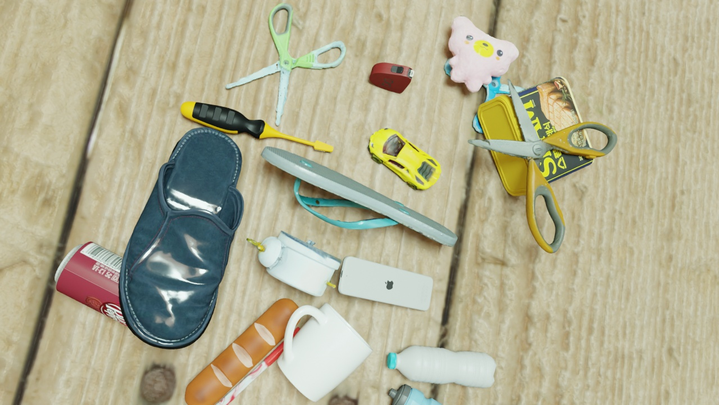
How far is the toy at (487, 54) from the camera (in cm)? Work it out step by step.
Edge pixels: (452, 22), (516, 58)
Physical size across the view ≈ 10.2 cm
Size in the image = √((516 - 452)² + (58 - 22)²) = 73 px
Focal length ≈ 520 px
Depth = focal length · physical size / size in the image = 520 · 10.2 / 73 = 72.7 cm
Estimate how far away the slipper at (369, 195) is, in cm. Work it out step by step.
Edge pixels: (262, 150), (456, 238)
Physical size across the view ≈ 26.7 cm
Size in the image = √((456 - 262)² + (238 - 150)²) = 213 px
Depth = focal length · physical size / size in the image = 520 · 26.7 / 213 = 65.2 cm
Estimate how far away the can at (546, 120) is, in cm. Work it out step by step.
Edge pixels: (519, 92), (553, 181)
Physical size across the view ≈ 13.0 cm
Size in the image = √((553 - 519)² + (181 - 92)²) = 95 px
Depth = focal length · physical size / size in the image = 520 · 13.0 / 95 = 71.2 cm
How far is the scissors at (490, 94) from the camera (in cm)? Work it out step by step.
Edge pixels: (444, 64), (525, 89)
Physical size across the view ≈ 12.1 cm
Size in the image = √((525 - 444)² + (89 - 64)²) = 85 px
Depth = focal length · physical size / size in the image = 520 · 12.1 / 85 = 74.0 cm
